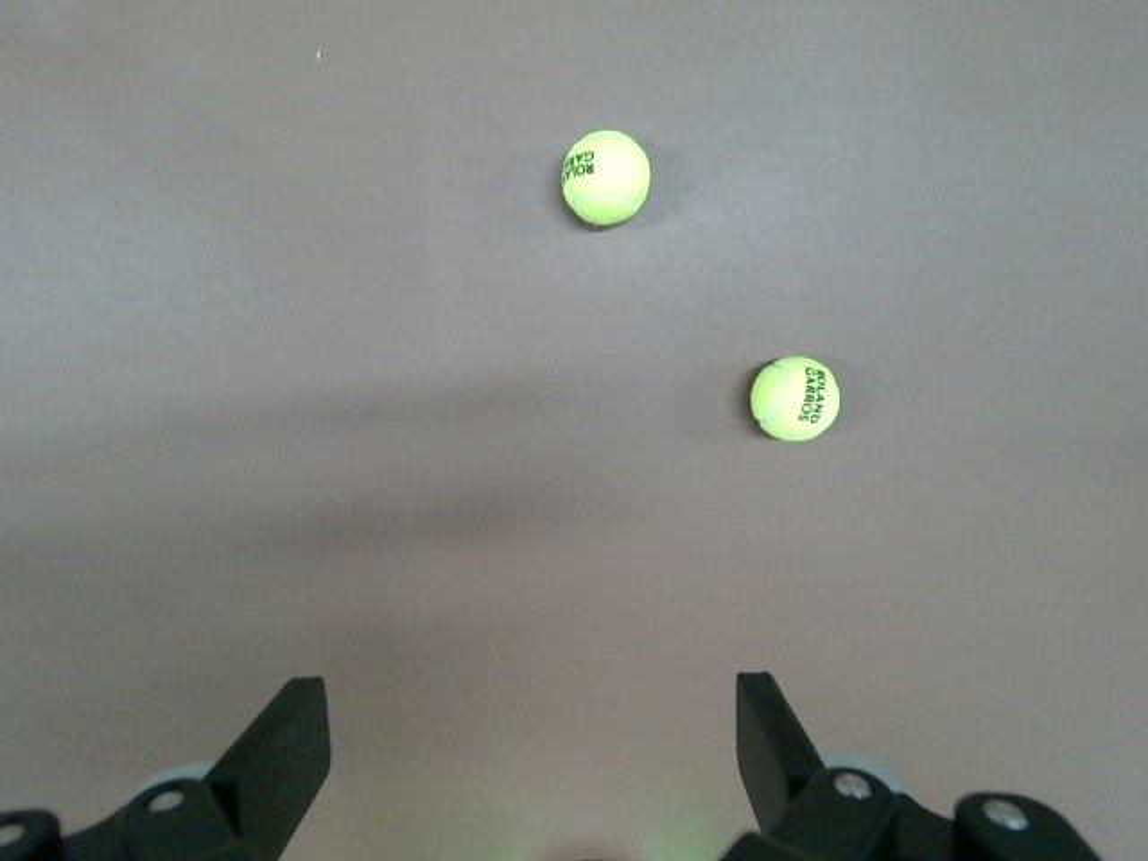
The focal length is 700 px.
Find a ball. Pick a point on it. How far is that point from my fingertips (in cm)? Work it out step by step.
Where the fingertips would meet: at (532, 686), depth ≈ 16.4 cm
Ball: at (607, 165), depth ≈ 50.2 cm
Ahead = object depth - fingertip depth = 50.2 - 16.4 = 33.8 cm
Right of the fingertips ≈ 3.2 cm
Down from the fingertips ≈ -25.4 cm
Straight-line distance = sqrt(ahead^2 + right^2 + down^2) = sqrt(33.8^2 + 3.2^2 + (-25.4)^2) = 42.4 cm
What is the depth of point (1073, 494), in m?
0.614
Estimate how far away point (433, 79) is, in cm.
54.8
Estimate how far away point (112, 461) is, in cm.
61.3
